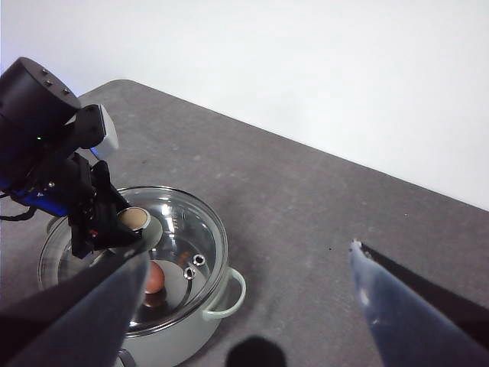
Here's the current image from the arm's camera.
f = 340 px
- Where is the lid at (191,250) left-right relative to the gripper fingers, and how far?
- 9.5 cm to the left.
- Would the gripper still be short of the lid at (191,250) after advancing 20 cm in the direction it points?
- Yes.
- The brown egg at (155,284) right of the gripper?
- No.
- how far ahead of the gripper tips is the brown egg at (155,284) along its axis
- 29.6 cm.
